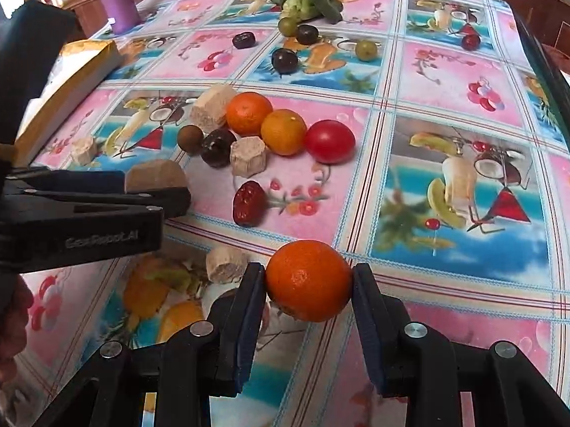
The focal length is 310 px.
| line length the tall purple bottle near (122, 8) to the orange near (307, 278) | 61 cm |
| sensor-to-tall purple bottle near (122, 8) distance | 43 cm |
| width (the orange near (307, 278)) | 3 cm |
